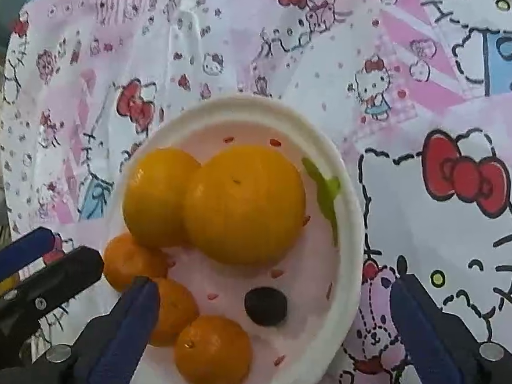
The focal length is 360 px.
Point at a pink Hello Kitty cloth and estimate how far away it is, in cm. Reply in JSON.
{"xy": [506, 3], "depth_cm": 14.7}
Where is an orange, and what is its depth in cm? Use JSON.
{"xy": [245, 199], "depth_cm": 16.5}
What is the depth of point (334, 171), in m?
0.171
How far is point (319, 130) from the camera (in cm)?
17.8
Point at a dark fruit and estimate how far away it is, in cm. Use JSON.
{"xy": [264, 304], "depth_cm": 18.2}
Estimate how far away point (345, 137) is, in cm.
18.5
